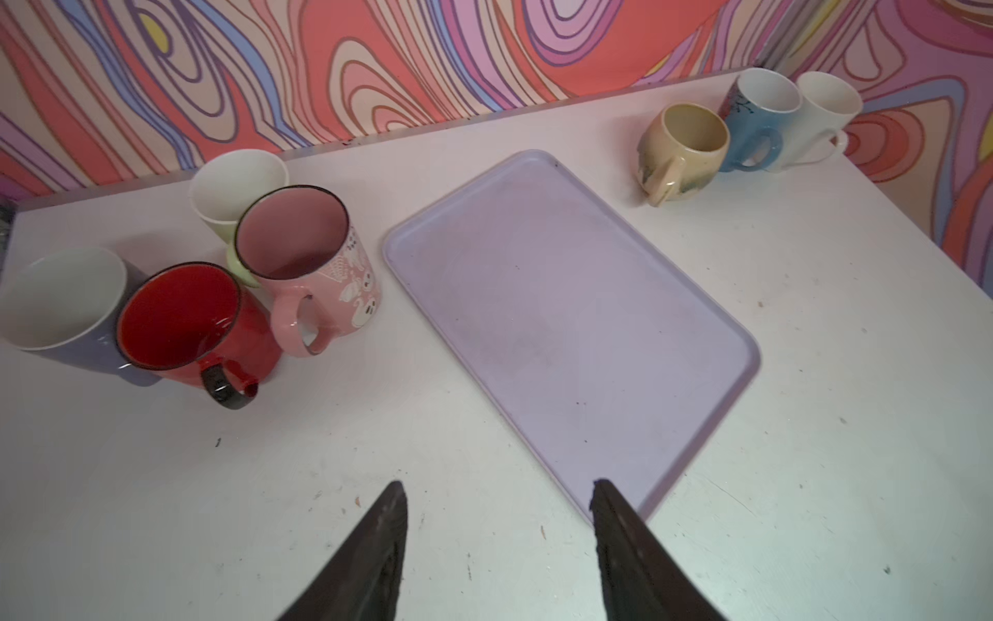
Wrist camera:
Which way, right or left, is the correct direction to pan the camera to centre the blue mug at <763, 100>?
Right.
If someone assumed the beige mug at <670, 149> was exactly as large as the lilac tray at <605, 354>, would they underestimate or overestimate the size of the beige mug at <670, 149>?
Overestimate.
To put the pink ghost mug at <312, 236> at the image centre by sliding the object itself, should it move right or left?
Right.
Lit by the same flash from equal distance, which of the pink ghost mug at <312, 236> or the lilac tray at <605, 354> would block more of the light?
The lilac tray.
To move the blue mug at <763, 100> away from the middle of the image, do I slide it left or right?
Right.
